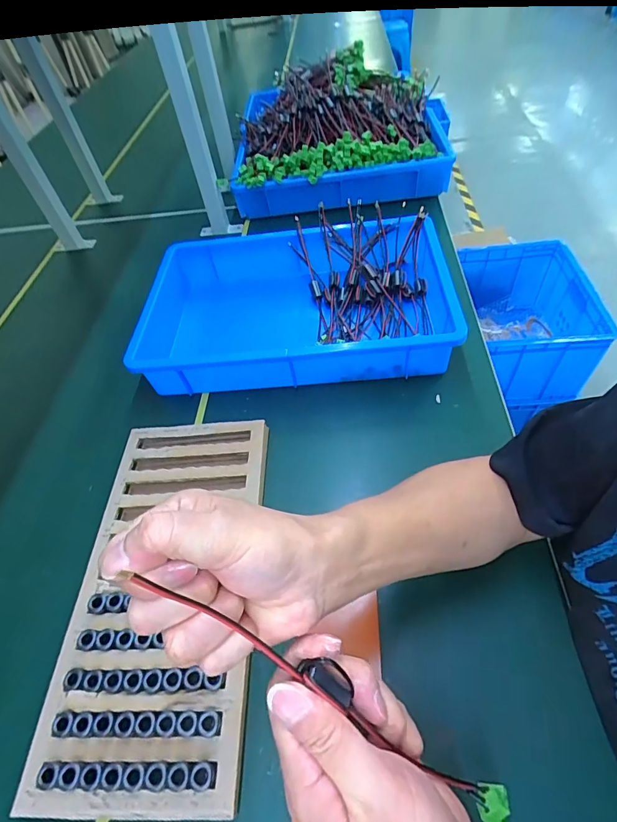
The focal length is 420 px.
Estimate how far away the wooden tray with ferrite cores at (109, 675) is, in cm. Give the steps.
Edges: (156, 428), (123, 819)
True size ~ 40.1 cm
Size in pixels = sqrt((156 - 123)**2 + (819 - 428)**2) = 392 px
Distance = focal length * true size / size in pixels = 420 * 40.1 / 392 = 43.0 cm
